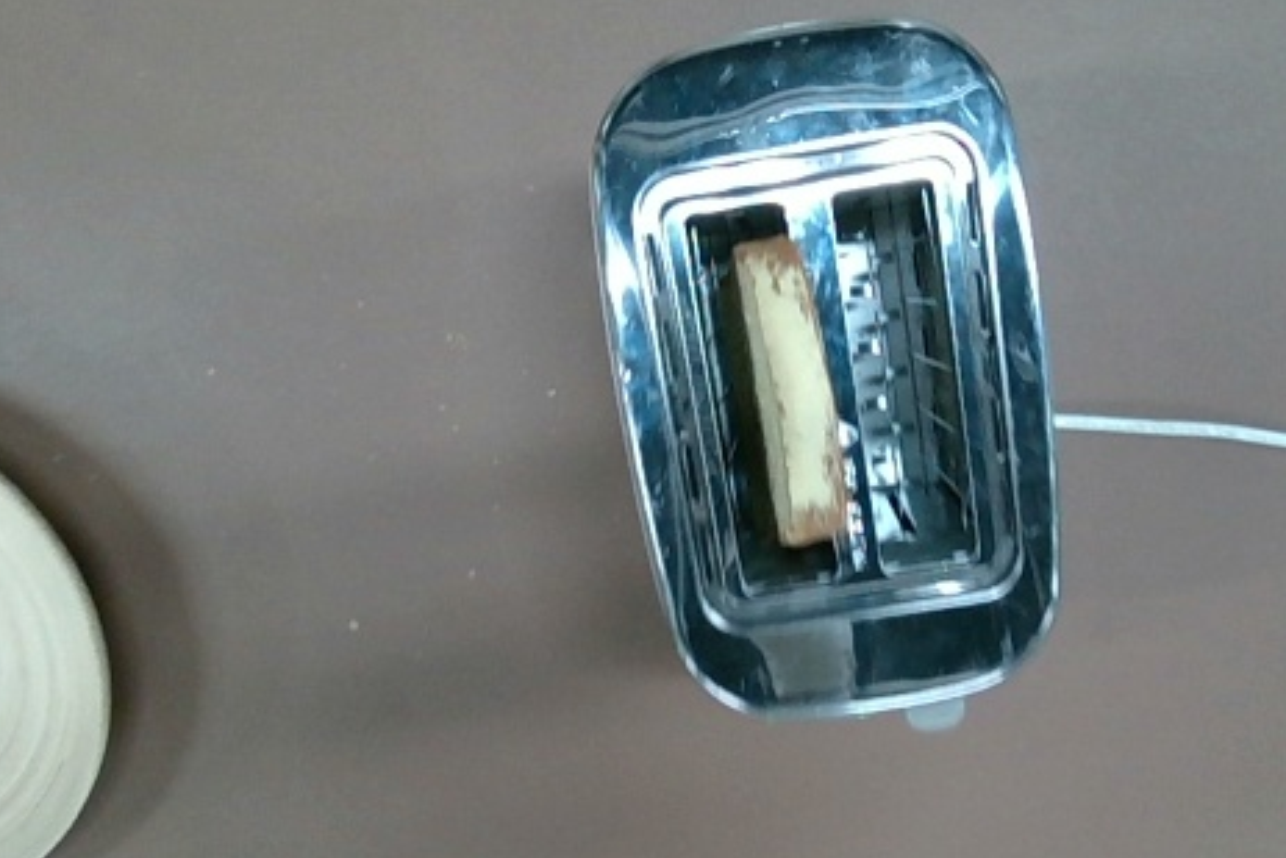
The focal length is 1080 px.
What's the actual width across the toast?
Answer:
2.6cm.
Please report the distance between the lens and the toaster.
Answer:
40.4cm.
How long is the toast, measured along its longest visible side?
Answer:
10.7cm.
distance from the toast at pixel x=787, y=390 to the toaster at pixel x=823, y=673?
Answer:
10.9cm.
